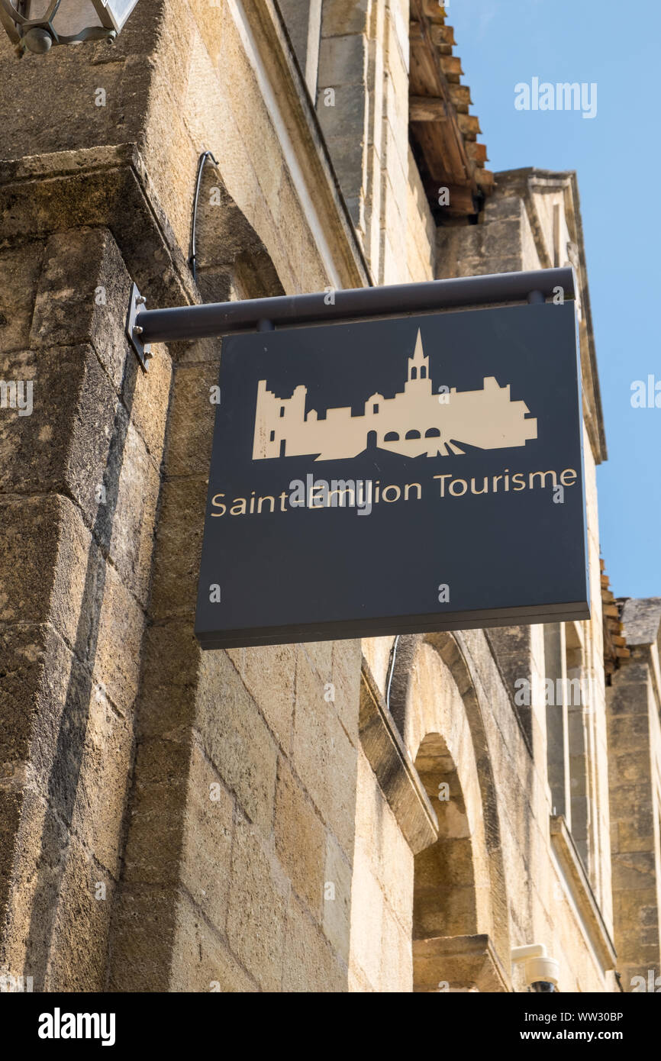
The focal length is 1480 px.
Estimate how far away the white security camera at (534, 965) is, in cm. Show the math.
Endpoints: (523, 945), (552, 992)
Physical size ≈ 24.3 cm
Size in the image = √((552 − 523)² + (992 − 945)²) = 55 px
Distance = focal length × physical size / size in the image = 1480 × 24.3 / 55 = 653.9 cm
